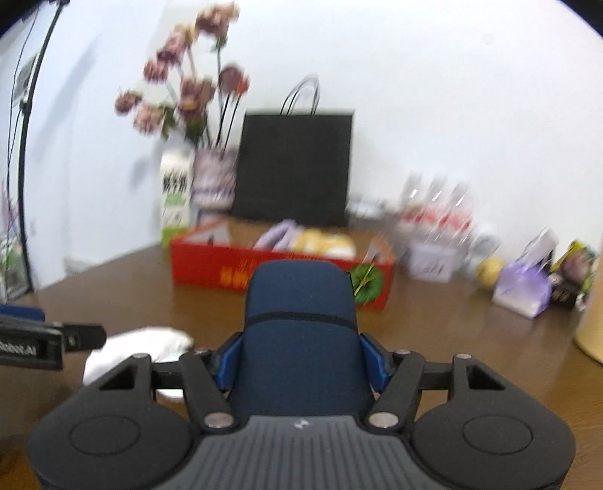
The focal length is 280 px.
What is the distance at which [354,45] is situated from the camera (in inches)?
21.38

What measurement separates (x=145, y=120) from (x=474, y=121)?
2.582 ft

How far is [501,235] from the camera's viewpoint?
0.605 m

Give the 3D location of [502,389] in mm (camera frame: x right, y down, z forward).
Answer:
(59, 34, 61)

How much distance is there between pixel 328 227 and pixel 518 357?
0.436 metres

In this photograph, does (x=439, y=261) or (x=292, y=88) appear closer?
(x=439, y=261)

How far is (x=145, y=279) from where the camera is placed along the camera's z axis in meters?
0.418

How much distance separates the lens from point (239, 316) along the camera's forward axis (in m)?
0.336

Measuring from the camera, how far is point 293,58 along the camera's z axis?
0.584m

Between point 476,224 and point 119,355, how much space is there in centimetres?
73.1

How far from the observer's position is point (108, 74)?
2.228 feet

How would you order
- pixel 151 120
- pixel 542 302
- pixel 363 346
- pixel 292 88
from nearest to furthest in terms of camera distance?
pixel 363 346 < pixel 542 302 < pixel 151 120 < pixel 292 88

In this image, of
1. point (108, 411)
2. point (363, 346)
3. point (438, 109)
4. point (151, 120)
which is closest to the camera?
point (108, 411)

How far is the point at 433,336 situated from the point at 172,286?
0.381 meters

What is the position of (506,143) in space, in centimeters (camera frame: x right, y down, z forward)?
(53.4, -33.8, 53.2)

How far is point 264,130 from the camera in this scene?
1.832 ft

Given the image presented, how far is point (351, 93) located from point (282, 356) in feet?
2.266

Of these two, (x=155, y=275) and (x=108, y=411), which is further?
(x=155, y=275)

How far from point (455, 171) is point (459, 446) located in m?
0.711

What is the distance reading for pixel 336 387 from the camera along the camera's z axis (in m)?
0.102

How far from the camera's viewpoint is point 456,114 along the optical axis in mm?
546

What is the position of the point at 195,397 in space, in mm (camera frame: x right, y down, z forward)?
(-28, 33, 65)

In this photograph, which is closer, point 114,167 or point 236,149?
point 236,149
